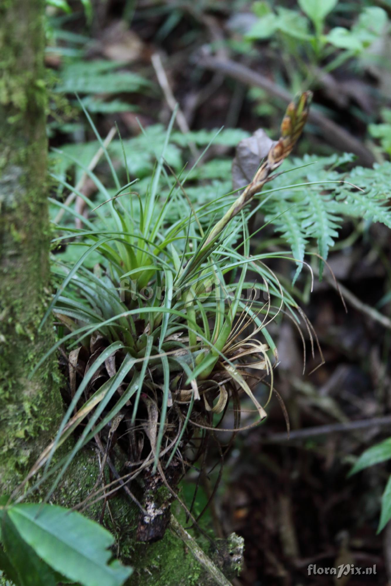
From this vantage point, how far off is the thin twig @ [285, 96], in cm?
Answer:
Somewhere near 96.6 cm.
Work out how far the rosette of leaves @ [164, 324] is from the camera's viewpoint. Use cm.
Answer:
Estimated at 47.5 cm.
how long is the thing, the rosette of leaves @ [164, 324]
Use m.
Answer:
0.388 m or so.
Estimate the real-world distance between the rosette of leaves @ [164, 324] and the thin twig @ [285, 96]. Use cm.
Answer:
62.1 cm
